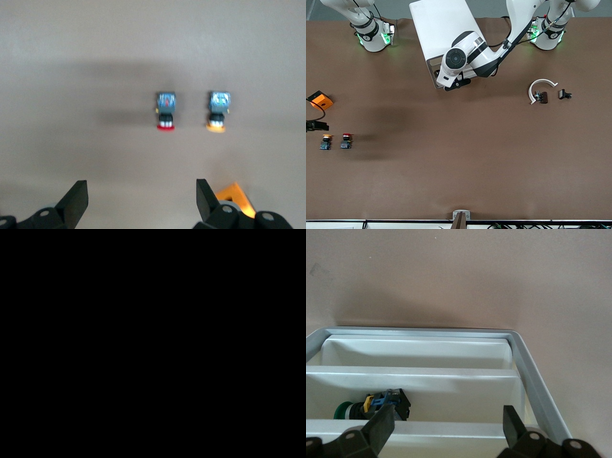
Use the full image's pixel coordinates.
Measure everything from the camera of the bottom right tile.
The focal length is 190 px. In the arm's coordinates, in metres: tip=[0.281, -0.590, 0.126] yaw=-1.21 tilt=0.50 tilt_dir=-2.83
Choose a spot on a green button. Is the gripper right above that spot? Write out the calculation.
Green button: at (373, 406)
Spot straight below the gripper: (448, 415)
Offset right in the picture: about -0.089 m
Offset up in the picture: about -0.025 m (measured in the arm's xy plane; from this camera angle, the point appears above the landing spot)
Picture right, in the arm's axes = (cos(yaw), sin(yaw)) = (cos(-1.21), sin(-1.21)) = (0.353, -0.936)
Picture up, in the arm's axes = (-sin(yaw), cos(yaw)) = (0.936, 0.353)
Move = offset right * picture right + offset up * picture up = -0.089 * (0.353, -0.936) + (-0.025) * (0.936, 0.353) = (-0.055, 0.074) m
Goal = tip + move = (0.281, -0.590) + (-0.055, 0.074) = (0.226, -0.516) m
Distance to move = sqrt((-0.055)^2 + 0.074^2) = 0.092 m
Lined up (within 0.02 m)? 0.092 >= 0.02, so no
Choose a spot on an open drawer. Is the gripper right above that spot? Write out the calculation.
Open drawer: at (530, 377)
Spot straight below the gripper: (448, 415)
Offset right in the picture: about 0.082 m
Offset up in the picture: about 0.008 m
Picture right, in the arm's axes = (cos(yaw), sin(yaw)) = (cos(-1.21), sin(-1.21)) = (0.353, -0.936)
Picture up, in the arm's axes = (-sin(yaw), cos(yaw)) = (0.936, 0.353)
Move = offset right * picture right + offset up * picture up = 0.082 * (0.353, -0.936) + 0.008 * (0.936, 0.353) = (0.036, -0.074) m
Goal = tip + move = (0.281, -0.590) + (0.036, -0.074) = (0.317, -0.664) m
Distance to move = sqrt(0.036^2 + (-0.074)^2) = 0.082 m
Lined up (within 0.02 m)? 0.082 >= 0.02, so no
